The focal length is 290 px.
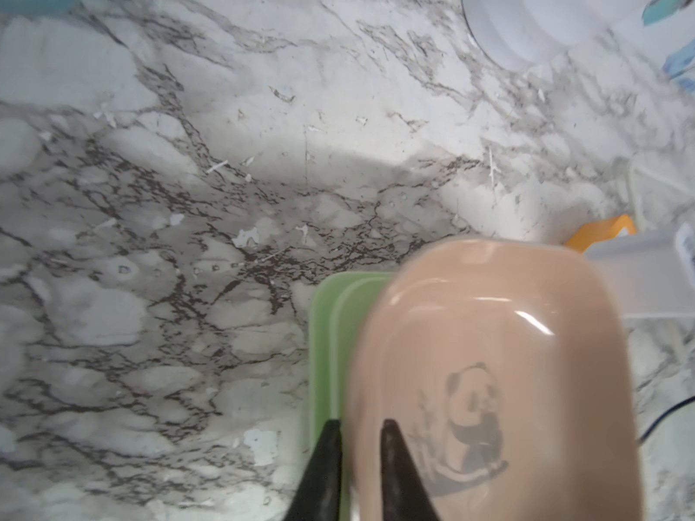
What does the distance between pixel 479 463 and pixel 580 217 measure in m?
0.237

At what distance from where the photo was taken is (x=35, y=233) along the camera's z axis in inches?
4.45

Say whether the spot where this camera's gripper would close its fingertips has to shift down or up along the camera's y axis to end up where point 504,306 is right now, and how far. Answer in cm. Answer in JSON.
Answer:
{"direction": "up", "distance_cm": 3.0}

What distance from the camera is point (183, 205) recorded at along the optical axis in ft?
0.441

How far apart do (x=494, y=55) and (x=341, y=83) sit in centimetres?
14.2

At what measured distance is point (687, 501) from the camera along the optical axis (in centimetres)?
26.8

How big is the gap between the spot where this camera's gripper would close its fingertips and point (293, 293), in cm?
7.1

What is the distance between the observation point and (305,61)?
0.563ft

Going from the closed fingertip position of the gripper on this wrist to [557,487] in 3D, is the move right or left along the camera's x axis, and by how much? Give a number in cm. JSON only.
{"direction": "right", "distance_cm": 10.4}

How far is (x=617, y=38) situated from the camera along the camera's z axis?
36.1 centimetres

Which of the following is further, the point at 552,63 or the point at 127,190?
the point at 552,63

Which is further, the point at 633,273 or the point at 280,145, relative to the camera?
the point at 633,273

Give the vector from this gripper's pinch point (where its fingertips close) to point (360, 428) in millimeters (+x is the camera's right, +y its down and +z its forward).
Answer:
(1, -2, -2)

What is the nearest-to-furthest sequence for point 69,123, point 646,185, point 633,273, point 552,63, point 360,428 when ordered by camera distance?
point 360,428
point 69,123
point 633,273
point 552,63
point 646,185

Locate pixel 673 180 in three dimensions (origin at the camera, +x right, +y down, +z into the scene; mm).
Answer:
(422, -97, 366)

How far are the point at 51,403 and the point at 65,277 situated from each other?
4.2cm

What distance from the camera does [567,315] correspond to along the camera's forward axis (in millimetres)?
147

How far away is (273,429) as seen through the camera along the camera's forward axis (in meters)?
0.134

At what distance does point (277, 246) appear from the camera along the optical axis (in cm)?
14.8

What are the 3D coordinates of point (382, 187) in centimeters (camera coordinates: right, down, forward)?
(2.2, -4.2, 18.0)

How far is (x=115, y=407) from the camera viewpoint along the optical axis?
11.4cm

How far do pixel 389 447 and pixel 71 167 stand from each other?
153 mm

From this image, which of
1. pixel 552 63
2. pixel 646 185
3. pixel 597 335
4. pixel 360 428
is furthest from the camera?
pixel 646 185

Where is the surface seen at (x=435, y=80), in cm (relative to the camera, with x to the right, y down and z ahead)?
(6.5, -12.2, 21.3)

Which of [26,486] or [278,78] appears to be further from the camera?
[278,78]

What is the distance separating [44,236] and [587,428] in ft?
0.839

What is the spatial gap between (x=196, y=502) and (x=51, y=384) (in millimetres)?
68
